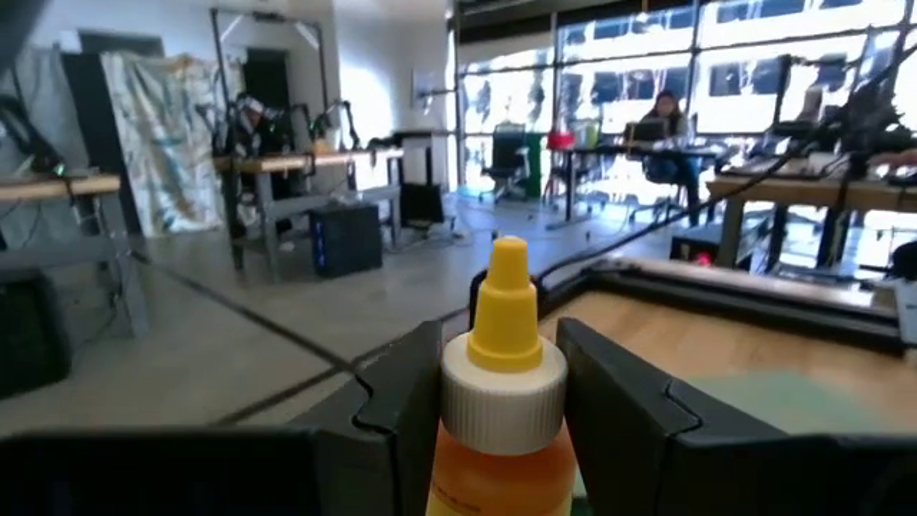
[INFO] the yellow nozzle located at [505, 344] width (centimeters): 1
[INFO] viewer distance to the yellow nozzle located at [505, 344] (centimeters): 9
